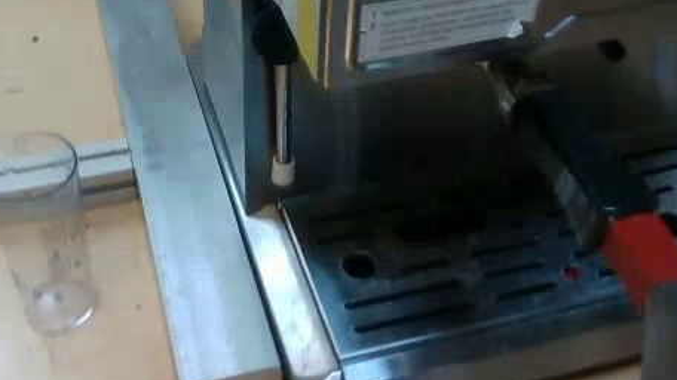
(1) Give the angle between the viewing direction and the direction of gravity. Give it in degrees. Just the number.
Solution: 45
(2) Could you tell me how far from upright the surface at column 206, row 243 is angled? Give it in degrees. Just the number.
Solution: 90
